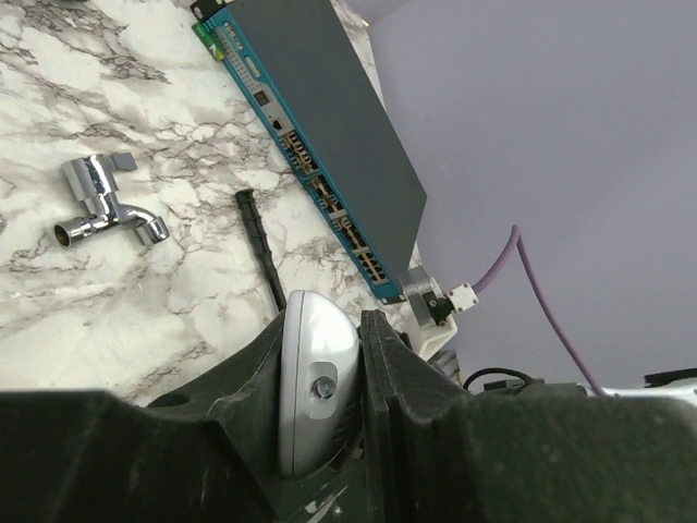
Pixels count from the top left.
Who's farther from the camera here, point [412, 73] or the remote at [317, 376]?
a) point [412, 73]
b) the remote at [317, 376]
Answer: a) point [412, 73]
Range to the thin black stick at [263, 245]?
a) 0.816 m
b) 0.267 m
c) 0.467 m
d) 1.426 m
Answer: c) 0.467 m
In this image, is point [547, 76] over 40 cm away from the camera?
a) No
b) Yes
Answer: b) Yes
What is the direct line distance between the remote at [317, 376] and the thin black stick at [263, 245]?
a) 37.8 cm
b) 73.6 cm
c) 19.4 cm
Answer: a) 37.8 cm
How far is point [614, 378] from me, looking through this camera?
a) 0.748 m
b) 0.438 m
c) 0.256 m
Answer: a) 0.748 m
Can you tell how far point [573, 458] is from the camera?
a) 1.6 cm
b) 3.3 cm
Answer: b) 3.3 cm
